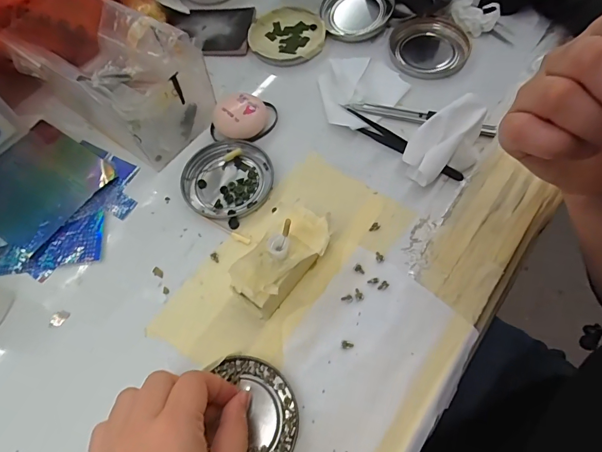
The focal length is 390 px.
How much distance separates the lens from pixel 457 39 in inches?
16.11

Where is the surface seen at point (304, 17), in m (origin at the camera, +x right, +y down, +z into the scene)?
(0.004, -0.227, 0.432)

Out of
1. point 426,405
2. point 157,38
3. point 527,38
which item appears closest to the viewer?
point 426,405

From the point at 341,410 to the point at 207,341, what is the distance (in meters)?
0.106

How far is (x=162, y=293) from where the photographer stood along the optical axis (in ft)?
1.007

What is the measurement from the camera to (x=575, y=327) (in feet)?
3.201

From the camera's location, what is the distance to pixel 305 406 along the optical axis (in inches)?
10.28

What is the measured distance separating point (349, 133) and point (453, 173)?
0.097 metres

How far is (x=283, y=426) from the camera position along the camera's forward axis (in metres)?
0.254

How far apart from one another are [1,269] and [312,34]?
371mm

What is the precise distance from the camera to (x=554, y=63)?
187 mm

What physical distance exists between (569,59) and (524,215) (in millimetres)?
166

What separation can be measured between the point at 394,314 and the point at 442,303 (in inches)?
1.42

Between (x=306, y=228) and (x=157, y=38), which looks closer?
(x=306, y=228)

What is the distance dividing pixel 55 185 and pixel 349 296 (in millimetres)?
281

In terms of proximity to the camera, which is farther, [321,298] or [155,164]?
[155,164]

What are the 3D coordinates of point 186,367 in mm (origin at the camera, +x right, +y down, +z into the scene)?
(-82, 101, 280)

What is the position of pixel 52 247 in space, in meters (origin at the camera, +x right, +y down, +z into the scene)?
(-0.209, 0.018, 0.329)

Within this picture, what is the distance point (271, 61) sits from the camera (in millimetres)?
410

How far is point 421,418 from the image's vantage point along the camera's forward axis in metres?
0.259

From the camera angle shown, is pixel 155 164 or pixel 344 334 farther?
pixel 155 164

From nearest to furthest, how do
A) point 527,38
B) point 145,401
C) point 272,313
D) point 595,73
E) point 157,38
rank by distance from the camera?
point 595,73 < point 145,401 < point 272,313 < point 157,38 < point 527,38

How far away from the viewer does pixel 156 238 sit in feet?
1.083
